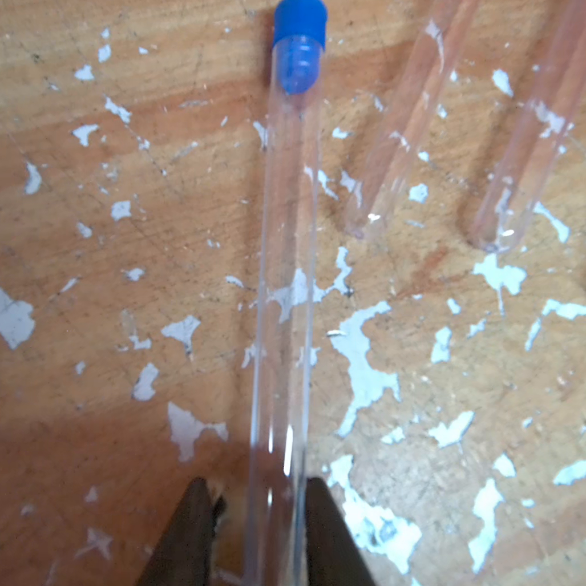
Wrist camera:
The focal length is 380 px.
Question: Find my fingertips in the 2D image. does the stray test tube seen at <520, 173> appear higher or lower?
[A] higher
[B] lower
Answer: [A] higher

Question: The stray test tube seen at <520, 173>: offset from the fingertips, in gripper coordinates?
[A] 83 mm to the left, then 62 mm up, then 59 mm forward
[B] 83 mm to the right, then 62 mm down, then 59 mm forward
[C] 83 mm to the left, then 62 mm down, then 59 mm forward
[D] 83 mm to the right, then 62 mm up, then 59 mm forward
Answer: [D] 83 mm to the right, then 62 mm up, then 59 mm forward

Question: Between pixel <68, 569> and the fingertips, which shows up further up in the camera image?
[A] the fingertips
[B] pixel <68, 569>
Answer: [A] the fingertips

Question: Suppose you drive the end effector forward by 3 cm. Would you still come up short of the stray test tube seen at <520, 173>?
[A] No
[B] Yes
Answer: [B] Yes

